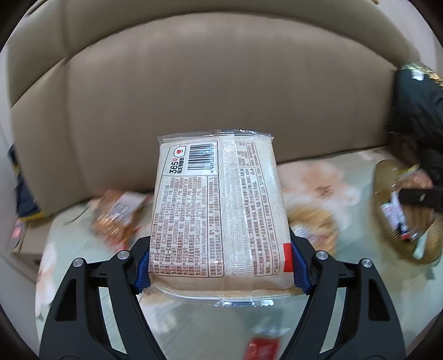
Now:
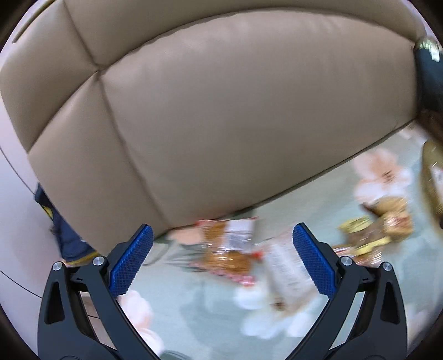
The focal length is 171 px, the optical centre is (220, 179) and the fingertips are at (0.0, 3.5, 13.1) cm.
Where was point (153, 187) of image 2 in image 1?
[81, 157]
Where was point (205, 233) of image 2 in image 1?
[105, 200]
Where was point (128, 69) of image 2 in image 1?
[84, 59]
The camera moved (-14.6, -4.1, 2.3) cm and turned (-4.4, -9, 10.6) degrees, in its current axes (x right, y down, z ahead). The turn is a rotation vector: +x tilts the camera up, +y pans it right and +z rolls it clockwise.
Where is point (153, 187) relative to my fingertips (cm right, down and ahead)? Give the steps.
In image 1: (81, 157)
Lens distortion: too large to triangulate
Depth by eye ≈ 29.3 cm
Right of the camera ≈ -12.1 cm
Down from the camera ≈ 1.5 cm
Offset = (right, down, depth) − fingertips = (-12.1, 1.5, 29.3) − (0.0, 3.5, 13.1) = (-12.1, -2.0, 16.2) cm
Between the fingers? no
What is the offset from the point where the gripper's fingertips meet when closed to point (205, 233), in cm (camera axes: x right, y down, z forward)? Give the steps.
In image 1: (105, 200)
Lens distortion: too large to triangulate
Depth by eye ≈ 29.7 cm
Right of the camera ≈ -2.7 cm
Down from the camera ≈ 9.7 cm
Offset = (right, down, depth) − fingertips = (-2.7, 9.7, 29.7) − (0.0, 3.5, 13.1) = (-2.7, 6.2, 16.6) cm
Between the fingers? no
